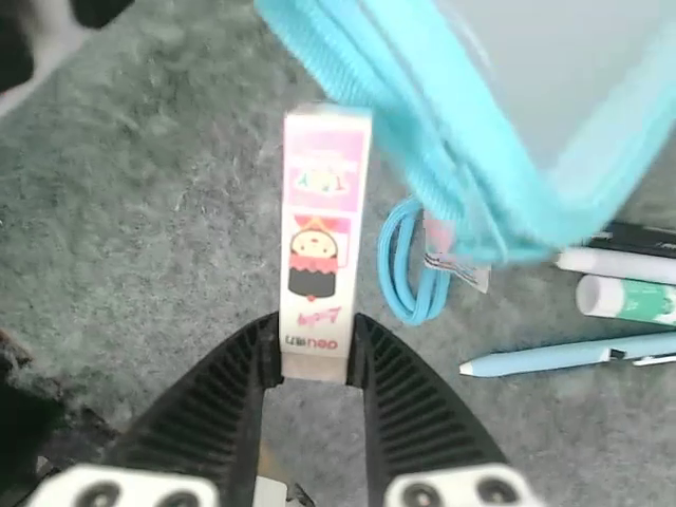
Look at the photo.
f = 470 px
I need the actual distance from the black pen at pixel (639,238) to the blue pen at pixel (570,354), not the on-screen one. Use m. Roughly is fine. Answer in JSON.
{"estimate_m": 0.07}

How far apart are the pink-and-white eraser at pixel (325,211) and the spot at (445,76) in real space, point to point? Use m. Roughly is fine. Answer in JSON.
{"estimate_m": 0.05}

Is the white-green stick at pixel (634,299) less than 0.1 metres out from the lens? Answer in JSON.
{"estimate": false}

Compared with the pink-and-white eraser at pixel (325,211), is the spot at (424,284) closer to the camera? Answer in JSON.
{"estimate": false}

What distance separates the blue pen at pixel (570,354) from the camera? Use m. Roughly is fine. Answer in JSON.
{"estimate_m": 0.24}

What's the z-distance of the black pen at pixel (639,238) from the camera? Use m. Roughly is fine. Answer in JSON.
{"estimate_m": 0.23}

